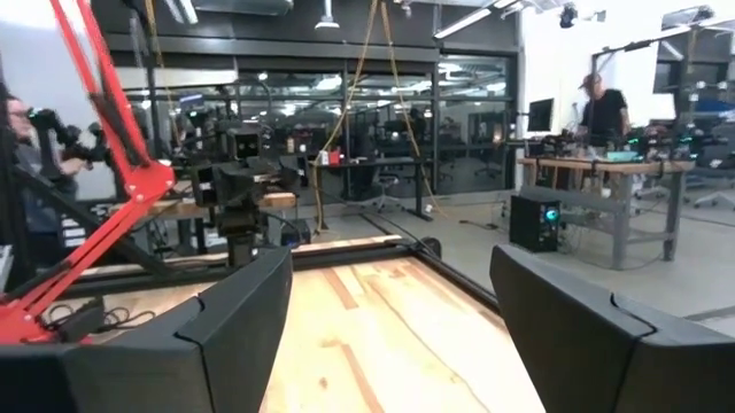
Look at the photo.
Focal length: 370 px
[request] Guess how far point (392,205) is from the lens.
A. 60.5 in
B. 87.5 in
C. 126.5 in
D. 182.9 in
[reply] D
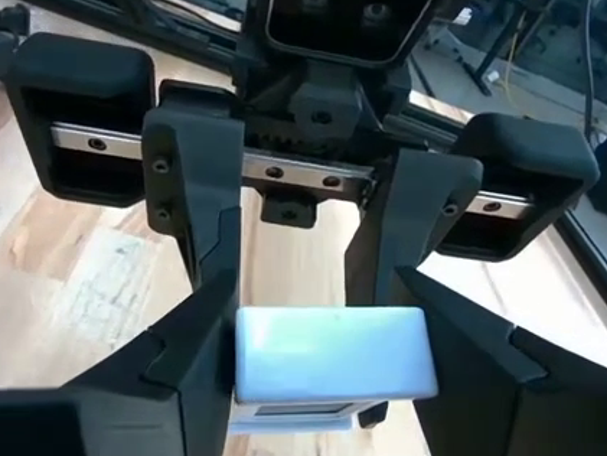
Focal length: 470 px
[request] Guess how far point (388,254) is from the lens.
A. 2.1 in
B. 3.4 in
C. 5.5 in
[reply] C
